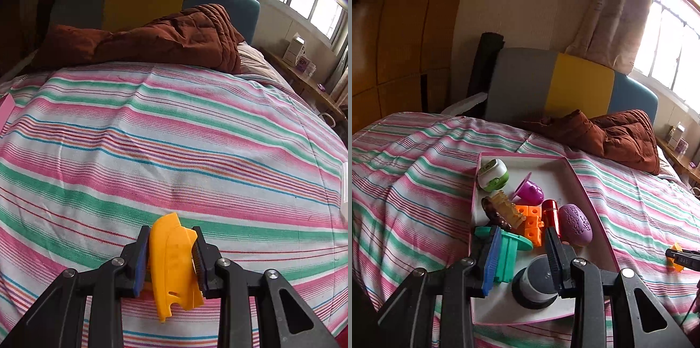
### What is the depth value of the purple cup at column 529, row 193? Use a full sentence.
The photo places the purple cup at column 529, row 193 at a depth of 25.1 centimeters.

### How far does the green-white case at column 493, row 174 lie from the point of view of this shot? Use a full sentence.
From the lens, the green-white case at column 493, row 174 is about 24.8 centimeters away.

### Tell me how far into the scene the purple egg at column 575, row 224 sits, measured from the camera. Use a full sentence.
The purple egg at column 575, row 224 sits 21.9 centimeters from the camera.

